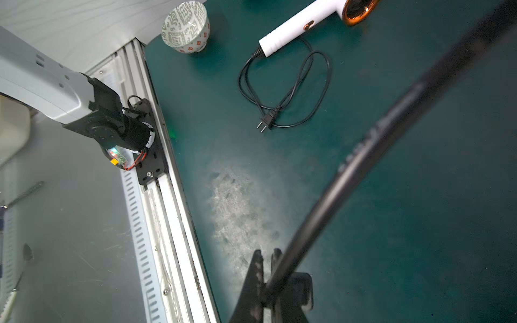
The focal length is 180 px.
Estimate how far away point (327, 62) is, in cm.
37.0
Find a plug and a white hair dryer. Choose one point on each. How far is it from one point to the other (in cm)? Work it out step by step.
Plug: at (268, 119), depth ≈ 36.0 cm
White hair dryer: at (286, 34), depth ≈ 38.3 cm
Offset in the image plane ≈ 17.6 cm
Depth offset = 38.3 - 36.0 = 2.3 cm
Straight-line distance = sqrt(offset in the image plane^2 + depth offset^2) = sqrt(17.6^2 + 2.3^2) = 17.7 cm
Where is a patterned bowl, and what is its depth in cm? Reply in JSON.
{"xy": [185, 29], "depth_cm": 46.0}
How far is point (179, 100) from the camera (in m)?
0.449
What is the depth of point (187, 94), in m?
0.448
